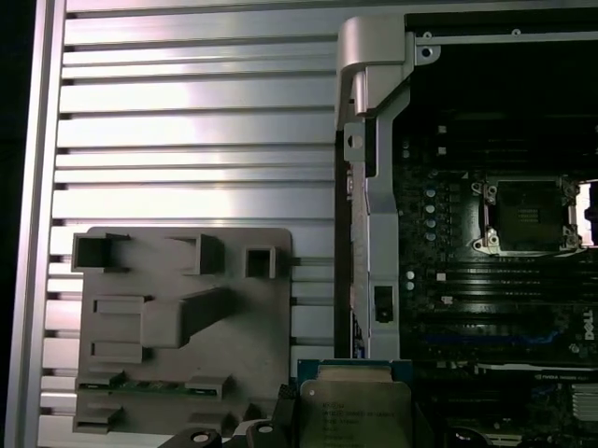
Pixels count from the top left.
Q1. Is the point at column 101, row 428 located more distant from the camera compared to the cpu @ column 355, row 406? Reply YES or NO.
A1. YES.

Q2. How big is the depth gap between the point at column 233, row 409 and the point at column 185, row 328 in cm?
A2. ~11.8 cm.

Q3. what's the real distance the point at column 106, row 385 to the cpu @ column 355, row 406
(in cm)
A3. ~30.4 cm.

Q4. What depth would a depth sensor at the camera report for the point at column 163, row 101 in cm?
A4. ~39.4 cm.

Q5. What is the distance between the camera and the point at column 165, row 389 in cm?
A5. ~34.9 cm.

Q6. Camera-to-point at column 106, row 385 range in cm?
A6. ~34.9 cm.

Q7. Looking at this photo, what's the depth of the point at column 576, row 214 in cm?
A7. ~33.4 cm.

